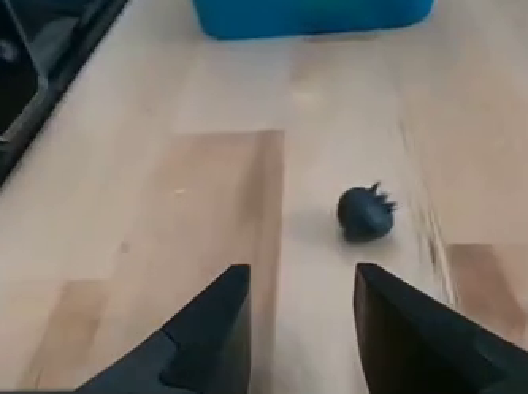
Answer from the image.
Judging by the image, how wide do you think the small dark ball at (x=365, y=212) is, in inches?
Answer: about 0.6 in
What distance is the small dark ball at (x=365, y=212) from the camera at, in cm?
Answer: about 13.6 cm
